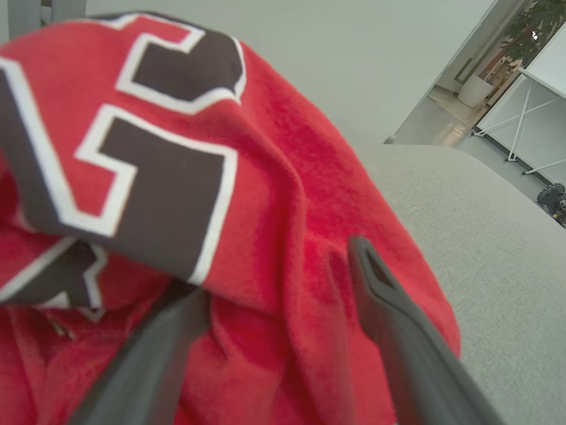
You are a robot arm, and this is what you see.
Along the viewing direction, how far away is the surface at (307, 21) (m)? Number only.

0.582

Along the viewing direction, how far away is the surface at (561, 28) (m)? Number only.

2.661

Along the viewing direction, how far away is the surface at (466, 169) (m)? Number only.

0.644

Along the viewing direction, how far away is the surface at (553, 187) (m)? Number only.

2.400

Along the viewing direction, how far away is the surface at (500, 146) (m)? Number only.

3.192

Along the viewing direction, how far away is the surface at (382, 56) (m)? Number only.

0.770

